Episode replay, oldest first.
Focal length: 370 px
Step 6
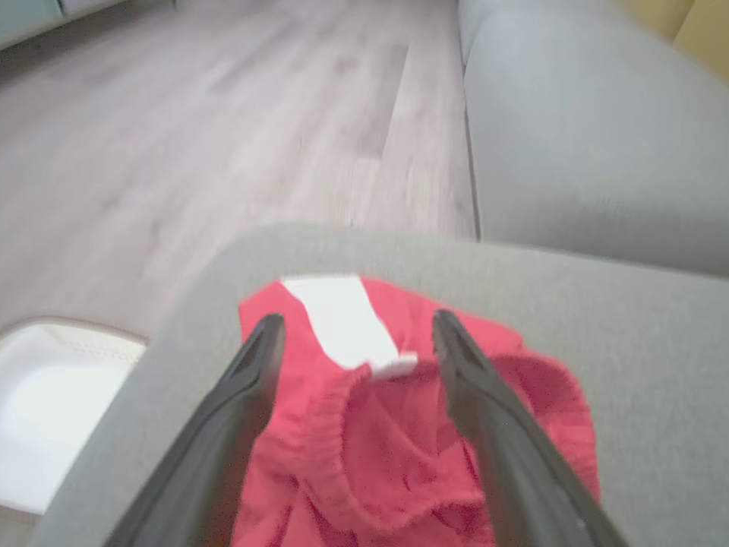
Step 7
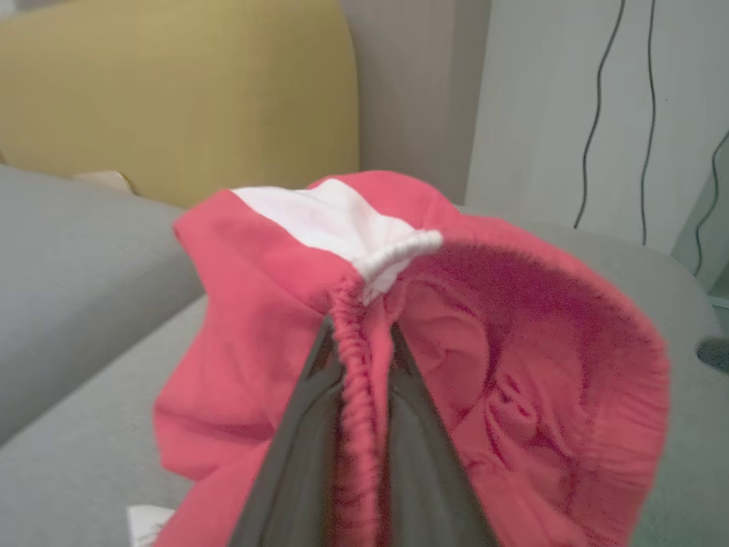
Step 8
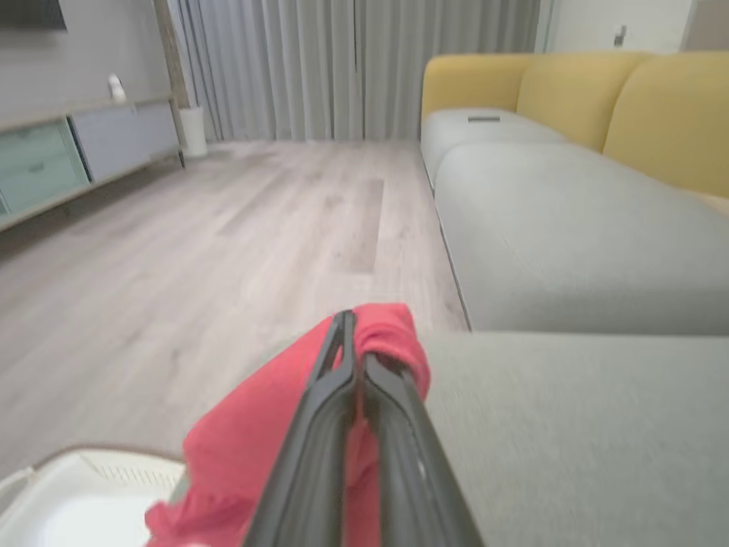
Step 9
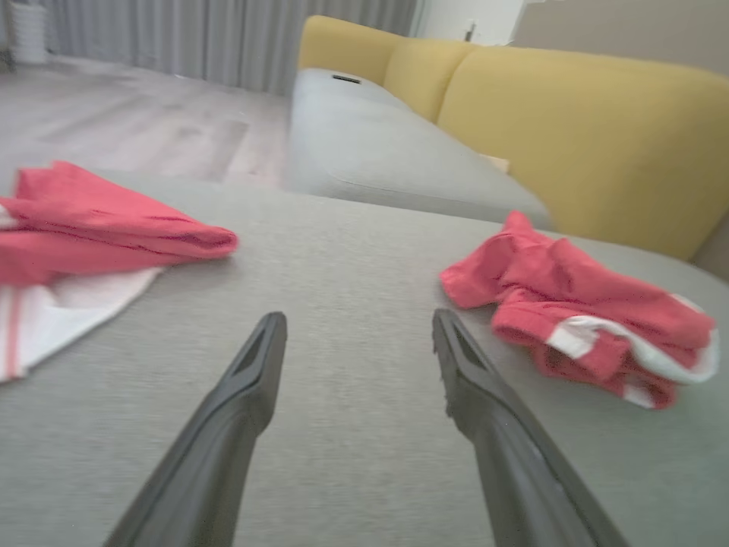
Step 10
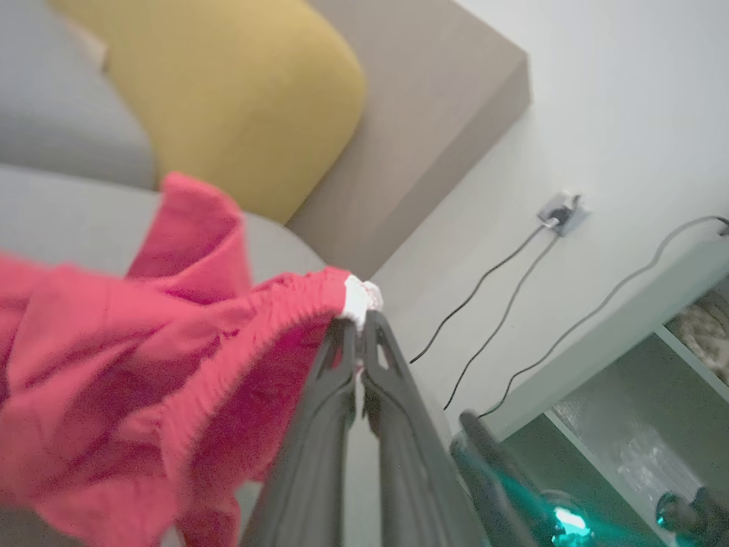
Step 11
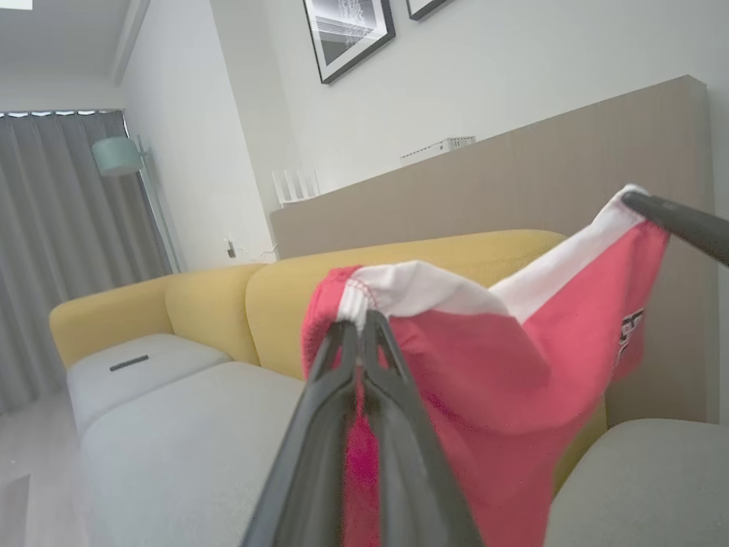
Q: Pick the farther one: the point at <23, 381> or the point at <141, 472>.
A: My answer is the point at <23, 381>.
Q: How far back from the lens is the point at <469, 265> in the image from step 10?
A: It's 107.1 cm away.
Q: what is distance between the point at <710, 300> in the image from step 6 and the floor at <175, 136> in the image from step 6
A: Best guess: 136.4 cm.
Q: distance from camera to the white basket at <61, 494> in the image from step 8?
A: The depth is 52.1 cm.
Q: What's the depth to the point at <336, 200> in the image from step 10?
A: Maybe 91.5 cm.
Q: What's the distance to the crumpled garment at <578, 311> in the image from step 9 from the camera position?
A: Maybe 23.1 cm.
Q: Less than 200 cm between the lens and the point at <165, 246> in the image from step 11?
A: no
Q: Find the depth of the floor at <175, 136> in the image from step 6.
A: The floor at <175, 136> in the image from step 6 sits about 120.6 cm away.
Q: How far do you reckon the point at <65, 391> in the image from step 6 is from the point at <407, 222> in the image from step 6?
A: Straight line: 77.3 cm.
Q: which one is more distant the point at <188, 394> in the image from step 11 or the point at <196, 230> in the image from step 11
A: The point at <196, 230> in the image from step 11 is the more distant one.
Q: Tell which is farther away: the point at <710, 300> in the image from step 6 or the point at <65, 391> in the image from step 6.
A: That's the point at <65, 391> in the image from step 6.
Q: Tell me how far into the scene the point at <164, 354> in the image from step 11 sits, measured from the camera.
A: Somewhere near 163.3 cm.
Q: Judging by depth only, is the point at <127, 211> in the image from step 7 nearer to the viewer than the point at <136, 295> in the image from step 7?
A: no
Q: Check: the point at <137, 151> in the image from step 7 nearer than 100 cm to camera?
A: yes
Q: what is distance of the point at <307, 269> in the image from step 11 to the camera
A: Depth: 114.9 cm.
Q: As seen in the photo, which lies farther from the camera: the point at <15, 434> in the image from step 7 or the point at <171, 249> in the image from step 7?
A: I'd go with the point at <171, 249> in the image from step 7.
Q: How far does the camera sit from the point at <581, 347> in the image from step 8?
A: 41.0 cm from the camera.
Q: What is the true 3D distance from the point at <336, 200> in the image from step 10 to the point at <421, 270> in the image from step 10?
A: 36.6 cm or so.
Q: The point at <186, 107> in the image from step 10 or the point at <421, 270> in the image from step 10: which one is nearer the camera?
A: The point at <186, 107> in the image from step 10 is nearer.
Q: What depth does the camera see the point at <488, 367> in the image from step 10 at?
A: Maybe 104.6 cm.
